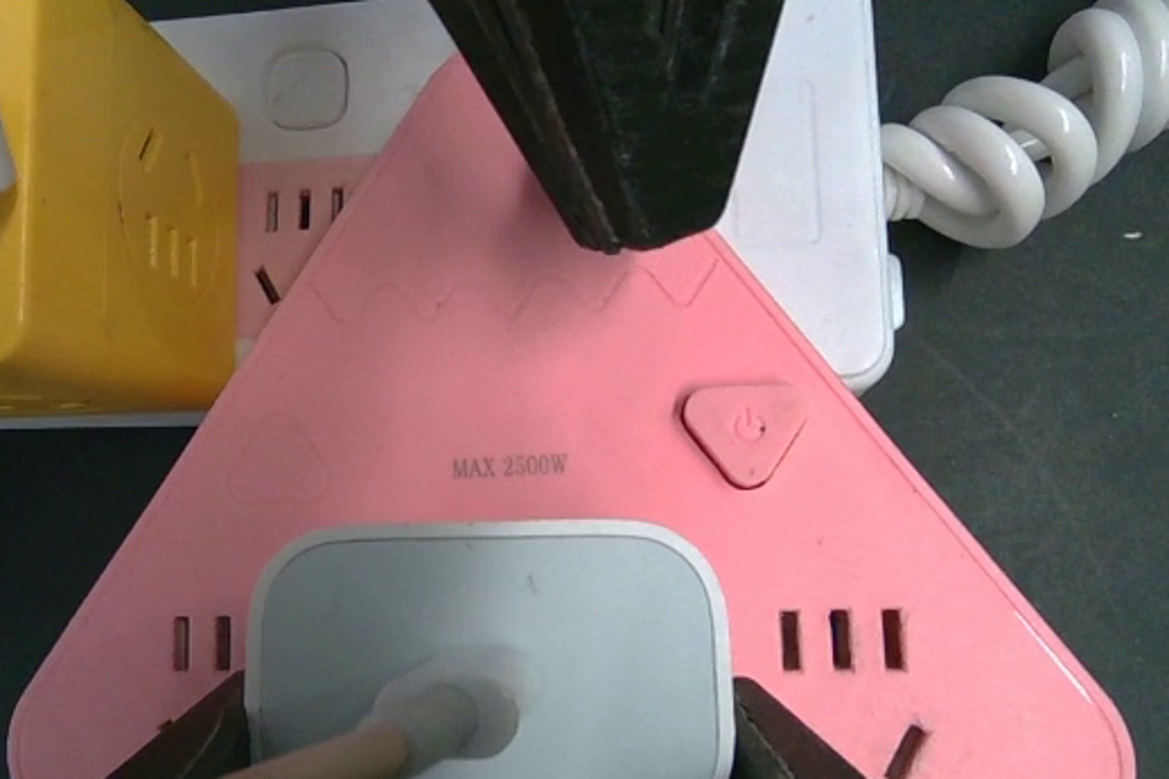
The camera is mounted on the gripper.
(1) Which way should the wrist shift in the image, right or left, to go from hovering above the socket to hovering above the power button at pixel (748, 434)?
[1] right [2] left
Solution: [1] right
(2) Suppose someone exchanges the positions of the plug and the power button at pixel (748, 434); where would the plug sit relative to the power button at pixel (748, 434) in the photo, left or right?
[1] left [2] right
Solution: [2] right
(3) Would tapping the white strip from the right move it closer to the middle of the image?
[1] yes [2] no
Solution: [1] yes
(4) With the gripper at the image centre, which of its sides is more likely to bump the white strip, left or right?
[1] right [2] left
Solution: [1] right
